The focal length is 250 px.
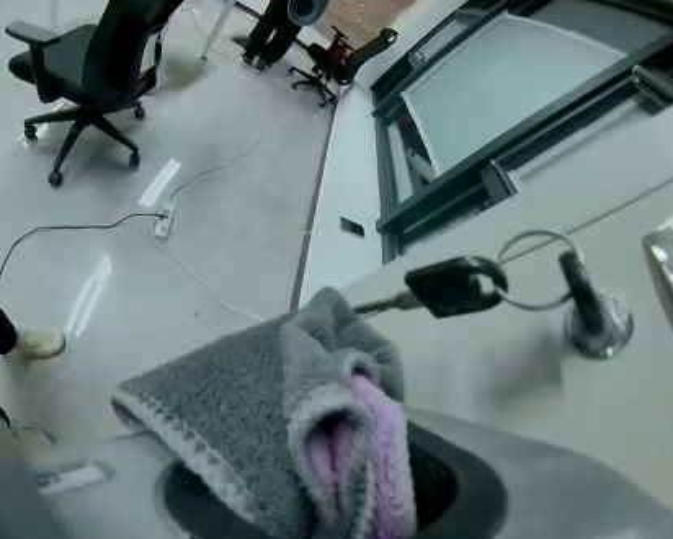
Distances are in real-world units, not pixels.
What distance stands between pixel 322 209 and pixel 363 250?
376 millimetres

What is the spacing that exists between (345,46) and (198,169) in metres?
2.527

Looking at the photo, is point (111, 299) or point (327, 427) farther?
point (111, 299)

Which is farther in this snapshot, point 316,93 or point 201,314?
point 316,93

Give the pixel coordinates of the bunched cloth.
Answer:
(255, 412)

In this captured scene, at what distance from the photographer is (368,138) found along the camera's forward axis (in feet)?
6.721

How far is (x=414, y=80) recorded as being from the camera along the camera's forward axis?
2.072 meters

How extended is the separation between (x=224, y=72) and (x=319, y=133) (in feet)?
3.404

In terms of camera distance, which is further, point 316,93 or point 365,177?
point 316,93

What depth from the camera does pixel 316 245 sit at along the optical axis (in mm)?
1314

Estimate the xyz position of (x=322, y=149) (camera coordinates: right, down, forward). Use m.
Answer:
(-0.125, -1.079, 2.078)

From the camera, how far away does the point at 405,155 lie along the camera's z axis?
1.944 m

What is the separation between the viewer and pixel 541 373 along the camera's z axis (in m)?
0.064

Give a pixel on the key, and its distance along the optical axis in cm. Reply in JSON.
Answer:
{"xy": [456, 285], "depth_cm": 7.1}

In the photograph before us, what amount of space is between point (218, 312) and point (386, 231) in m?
1.045

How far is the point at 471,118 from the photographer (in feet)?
4.186

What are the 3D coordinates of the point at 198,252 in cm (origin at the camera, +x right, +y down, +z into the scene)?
(-65.1, -8.2, 107.1)

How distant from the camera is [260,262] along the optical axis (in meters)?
1.258

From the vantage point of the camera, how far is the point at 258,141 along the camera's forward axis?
1.627m
